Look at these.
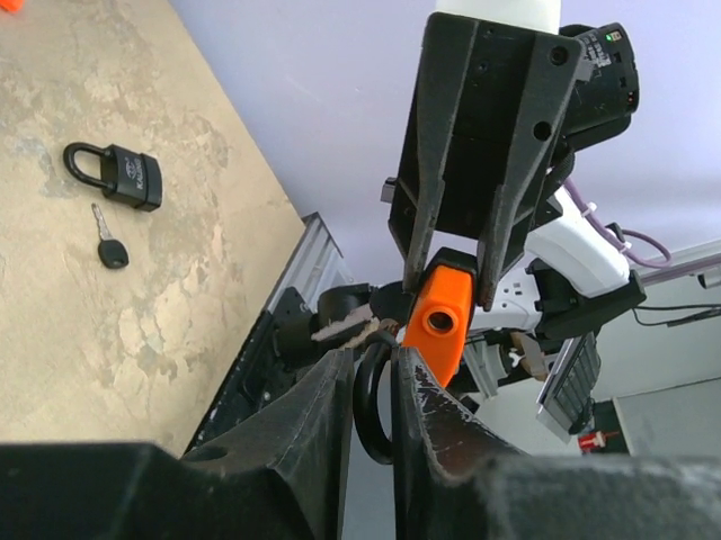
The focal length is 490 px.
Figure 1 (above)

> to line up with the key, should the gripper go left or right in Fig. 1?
Left.
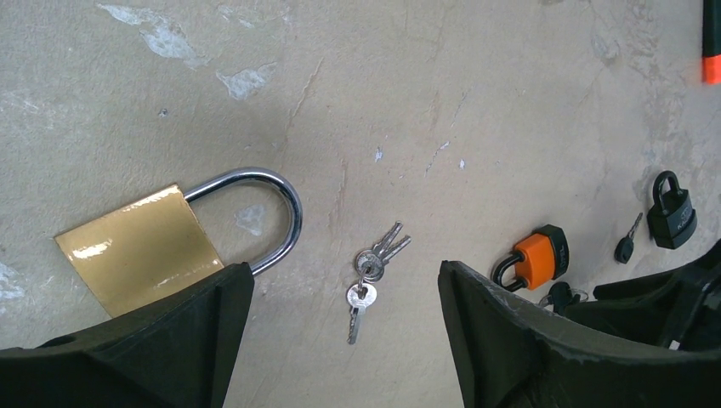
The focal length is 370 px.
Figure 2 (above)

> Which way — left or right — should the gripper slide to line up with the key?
Right.
